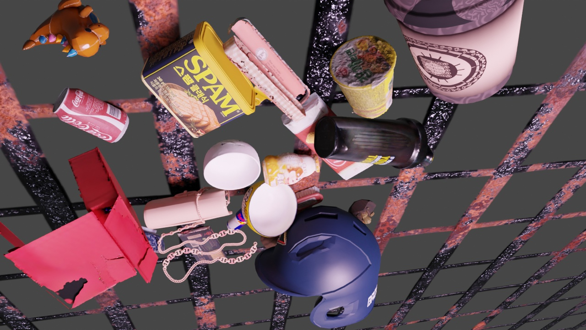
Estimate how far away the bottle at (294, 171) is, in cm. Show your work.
Endpoints: (263, 172), (319, 165)
Actual span ~ 11.0 cm
Span in pixels = sqrt((319 - 263)**2 + (172 - 165)**2) = 56 px
Focal length ~ 420 px
Depth = focal length * actual span / span in pixels = 420 * 11.0 / 56 = 82.5 cm
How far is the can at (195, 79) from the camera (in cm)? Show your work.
Endpoints: (169, 44), (229, 121)
Actual span ~ 14.2 cm
Span in pixels = sqrt((229 - 169)**2 + (121 - 44)**2) = 98 px
Depth = focal length * actual span / span in pixels = 420 * 14.2 / 98 = 60.9 cm
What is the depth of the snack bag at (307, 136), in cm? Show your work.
Endpoints: (302, 104), (359, 173)
Actual span ~ 16.9 cm
Span in pixels = sqrt((359 - 302)**2 + (173 - 104)**2) = 89 px
Depth = focal length * actual span / span in pixels = 420 * 16.9 / 89 = 79.8 cm
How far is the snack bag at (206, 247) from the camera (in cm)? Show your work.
Endpoints: (194, 228), (211, 260)
Actual span ~ 8.8 cm
Span in pixels = sqrt((211 - 194)**2 + (260 - 228)**2) = 36 px
Depth = focal length * actual span / span in pixels = 420 * 8.8 / 36 = 102.7 cm
